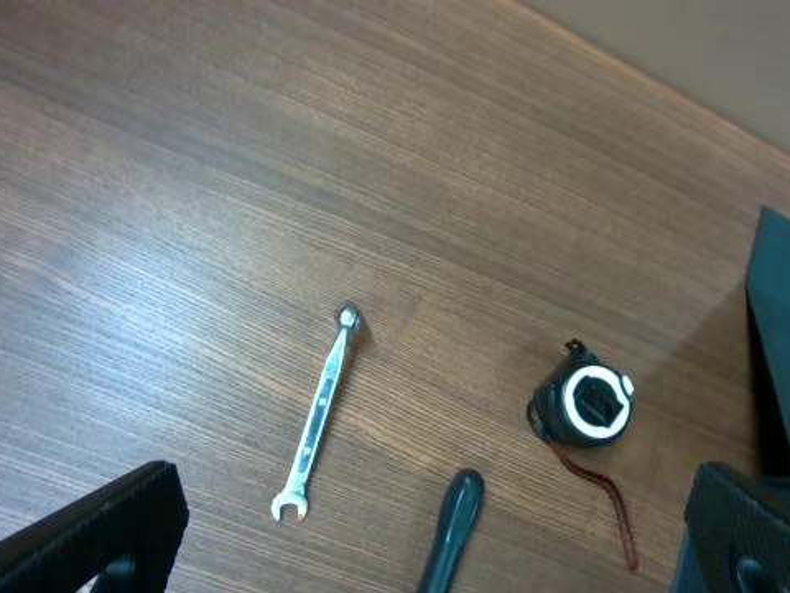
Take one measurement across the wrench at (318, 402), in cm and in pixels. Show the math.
True size ≈ 12.4 cm
Opposite edges: (291, 502), (347, 303)
Size in the image = sqrt((347 - 291)^2 + (502 - 303)^2) = 207 px
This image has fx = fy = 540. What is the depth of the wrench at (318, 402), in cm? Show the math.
Distance from the camera = focal length * true size / size in the image = 540 * 12.4 / 207 = 32.3 cm
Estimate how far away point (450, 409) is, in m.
0.343
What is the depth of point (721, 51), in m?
0.429
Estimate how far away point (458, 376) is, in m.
0.350
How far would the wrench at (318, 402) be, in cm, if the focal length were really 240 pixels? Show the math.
Distance from the camera = focal length * true size / size in the image = 240 * 12.4 / 207 = 14.4 cm
